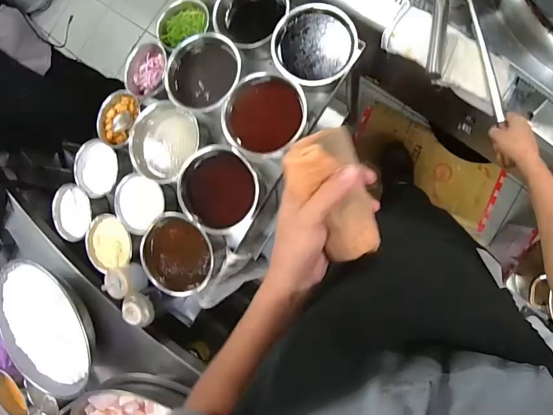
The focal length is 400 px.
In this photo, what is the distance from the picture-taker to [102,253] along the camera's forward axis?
0.828 meters

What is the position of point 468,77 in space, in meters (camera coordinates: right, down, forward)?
(0.379, -0.255, 0.694)

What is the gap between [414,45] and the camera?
73.9cm

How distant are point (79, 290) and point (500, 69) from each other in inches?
40.80

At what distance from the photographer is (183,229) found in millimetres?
768

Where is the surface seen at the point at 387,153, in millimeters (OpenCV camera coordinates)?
(434, -209, 1513)

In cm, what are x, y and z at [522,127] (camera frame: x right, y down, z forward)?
(42.3, -13.2, 58.2)

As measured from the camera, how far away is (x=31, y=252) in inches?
31.09

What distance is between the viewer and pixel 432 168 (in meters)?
1.488

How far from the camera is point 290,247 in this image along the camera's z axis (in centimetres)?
37.5

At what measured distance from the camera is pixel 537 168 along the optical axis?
524 mm

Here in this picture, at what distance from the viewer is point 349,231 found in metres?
0.378

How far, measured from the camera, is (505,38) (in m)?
0.745
